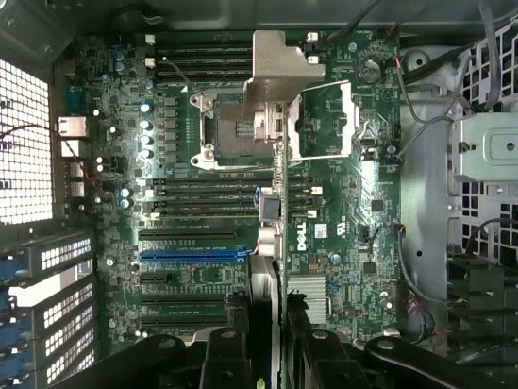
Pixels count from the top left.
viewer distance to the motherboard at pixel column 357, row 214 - 35 centimeters.
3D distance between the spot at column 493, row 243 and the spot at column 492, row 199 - 4 centimeters.
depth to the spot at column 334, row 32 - 34 centimeters.
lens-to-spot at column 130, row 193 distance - 34 centimeters.
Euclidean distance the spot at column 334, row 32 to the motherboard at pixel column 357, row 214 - 17 centimeters.
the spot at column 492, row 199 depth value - 32 centimeters.
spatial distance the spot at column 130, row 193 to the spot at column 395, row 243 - 25 centimeters.
